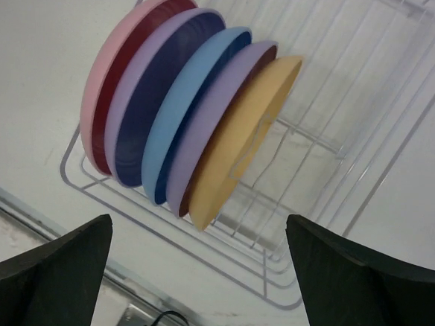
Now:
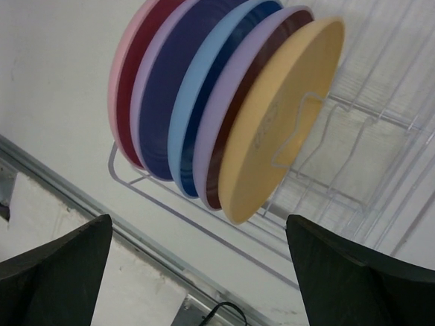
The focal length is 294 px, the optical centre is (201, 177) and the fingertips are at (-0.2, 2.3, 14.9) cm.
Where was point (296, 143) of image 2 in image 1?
[249, 158]
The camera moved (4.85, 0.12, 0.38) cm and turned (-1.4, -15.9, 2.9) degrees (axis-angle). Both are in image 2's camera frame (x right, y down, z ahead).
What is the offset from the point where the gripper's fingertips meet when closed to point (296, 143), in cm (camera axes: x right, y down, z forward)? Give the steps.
In image 1: (249, 158)
Lens distortion: small
Corrected for the turn = (249, 158) rotated by (1.4, 15.9, -2.9) degrees = (338, 144)
Disparity in x = 338 - 296 = 42 px
Pixels from centre = 338 - 201 = 137 px
Depth = (focal length × move right - pixels from centre × move ahead) / disparity = (294 × 4.85 - 137 × 0.38) / 42 = (1425.9 - 52.06) / 42 = 1373.84 / 42 = 32.7 cm
Right of the camera = (x - centre x) × depth / focal length = (296 - 201) × 32.7 / 294 = 10.6 cm
Down from the camera = (y - centre y) × depth / focal length = (143 - 177) × 32.7 / 294 = -3.8 cm
Offset = (right, down, depth) - fingertips = (10.6, -3.8, 32.7) - (-0.2, 2.3, 14.9) = (10.8, -6.1, 17.8) cm
Between the fingers? no
